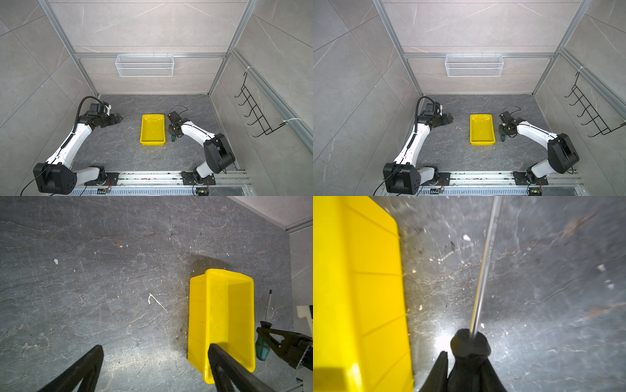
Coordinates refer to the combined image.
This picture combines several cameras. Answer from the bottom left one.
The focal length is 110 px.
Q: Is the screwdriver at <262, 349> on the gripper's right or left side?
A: right
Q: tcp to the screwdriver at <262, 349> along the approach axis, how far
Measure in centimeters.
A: 15.7
